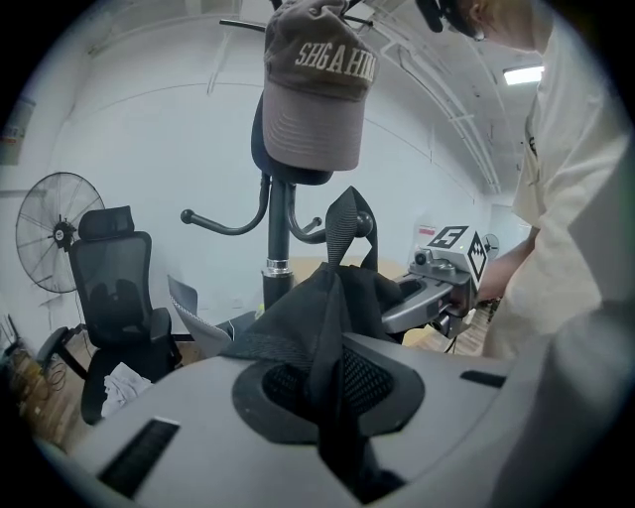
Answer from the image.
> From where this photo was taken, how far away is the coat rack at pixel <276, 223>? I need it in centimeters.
19.3
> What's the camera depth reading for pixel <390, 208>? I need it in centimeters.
151.1
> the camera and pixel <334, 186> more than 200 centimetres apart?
No.
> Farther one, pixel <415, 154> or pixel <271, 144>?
pixel <415, 154>
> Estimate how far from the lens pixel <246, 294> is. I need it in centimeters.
115.2
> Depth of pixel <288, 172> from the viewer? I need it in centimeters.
16.2
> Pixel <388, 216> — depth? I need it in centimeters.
152.6
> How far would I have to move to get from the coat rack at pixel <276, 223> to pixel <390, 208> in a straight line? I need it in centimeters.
163.5
